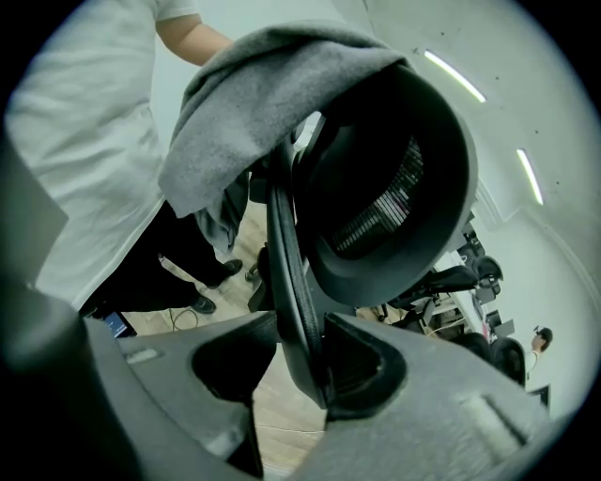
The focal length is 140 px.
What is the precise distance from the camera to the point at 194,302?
2.611 feet

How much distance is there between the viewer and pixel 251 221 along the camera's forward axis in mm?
1446

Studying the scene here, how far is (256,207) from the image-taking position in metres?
1.583

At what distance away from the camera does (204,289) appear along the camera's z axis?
943mm

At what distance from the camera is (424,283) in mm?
866

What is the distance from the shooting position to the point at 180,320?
2.500 ft
